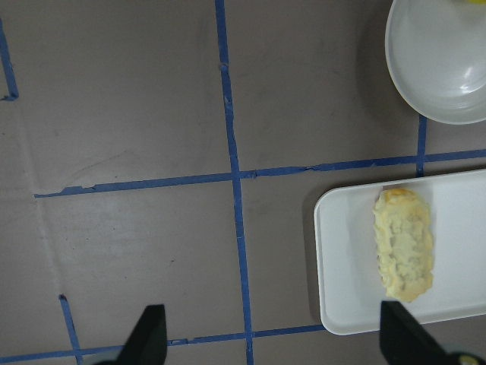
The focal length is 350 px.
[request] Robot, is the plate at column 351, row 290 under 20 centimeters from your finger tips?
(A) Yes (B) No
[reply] B
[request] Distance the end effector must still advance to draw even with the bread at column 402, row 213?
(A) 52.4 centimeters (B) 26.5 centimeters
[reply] B
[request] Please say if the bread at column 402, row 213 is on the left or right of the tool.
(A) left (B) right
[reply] B
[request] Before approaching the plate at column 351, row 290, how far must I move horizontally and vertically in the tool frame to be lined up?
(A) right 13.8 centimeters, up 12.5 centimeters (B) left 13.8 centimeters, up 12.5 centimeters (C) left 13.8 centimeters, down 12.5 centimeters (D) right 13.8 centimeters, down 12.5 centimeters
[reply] D
